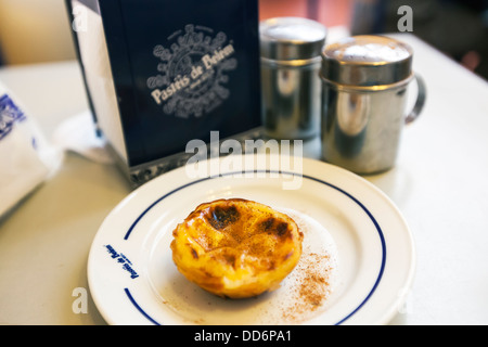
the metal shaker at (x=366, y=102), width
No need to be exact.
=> 7 centimetres
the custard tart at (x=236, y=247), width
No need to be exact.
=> 8 centimetres
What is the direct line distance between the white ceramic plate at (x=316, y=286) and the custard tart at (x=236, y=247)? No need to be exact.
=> 5 centimetres
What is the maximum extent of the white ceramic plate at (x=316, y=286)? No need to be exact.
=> 20 centimetres
